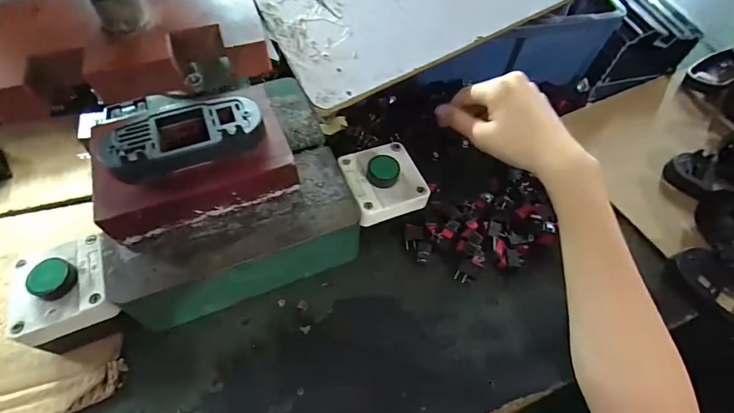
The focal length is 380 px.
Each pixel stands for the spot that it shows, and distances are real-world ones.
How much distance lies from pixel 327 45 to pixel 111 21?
16.7cm

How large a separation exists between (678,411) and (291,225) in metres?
0.31

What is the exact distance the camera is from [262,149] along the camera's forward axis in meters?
0.30

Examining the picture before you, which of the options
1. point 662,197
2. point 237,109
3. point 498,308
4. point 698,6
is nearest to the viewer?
point 237,109

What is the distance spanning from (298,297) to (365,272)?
64 millimetres

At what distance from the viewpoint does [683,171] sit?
406 mm

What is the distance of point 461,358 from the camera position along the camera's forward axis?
1.051ft

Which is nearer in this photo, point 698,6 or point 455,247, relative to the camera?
point 455,247

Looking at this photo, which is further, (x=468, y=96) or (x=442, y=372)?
(x=468, y=96)

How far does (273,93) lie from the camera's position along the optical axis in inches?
15.32

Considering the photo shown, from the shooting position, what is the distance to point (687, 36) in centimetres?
47.2

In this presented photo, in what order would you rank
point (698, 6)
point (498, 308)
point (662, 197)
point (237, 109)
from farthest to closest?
point (698, 6) → point (662, 197) → point (498, 308) → point (237, 109)

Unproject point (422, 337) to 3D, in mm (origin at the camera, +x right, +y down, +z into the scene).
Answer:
(47, 111, 325)

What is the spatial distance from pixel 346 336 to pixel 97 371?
0.20 m

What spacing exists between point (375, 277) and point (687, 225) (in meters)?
0.31

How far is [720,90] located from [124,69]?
2.029ft

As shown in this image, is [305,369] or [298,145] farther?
[298,145]

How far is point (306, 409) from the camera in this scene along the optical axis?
293 mm

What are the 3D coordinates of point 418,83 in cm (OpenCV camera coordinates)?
(5.8, -14.0, 43.8)

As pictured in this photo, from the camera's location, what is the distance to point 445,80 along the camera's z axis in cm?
44.9

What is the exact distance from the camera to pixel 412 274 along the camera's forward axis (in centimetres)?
35.1

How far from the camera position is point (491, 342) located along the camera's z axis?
33.0 centimetres

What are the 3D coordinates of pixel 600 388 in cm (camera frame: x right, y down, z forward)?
(17.6, 13.7, 29.1)
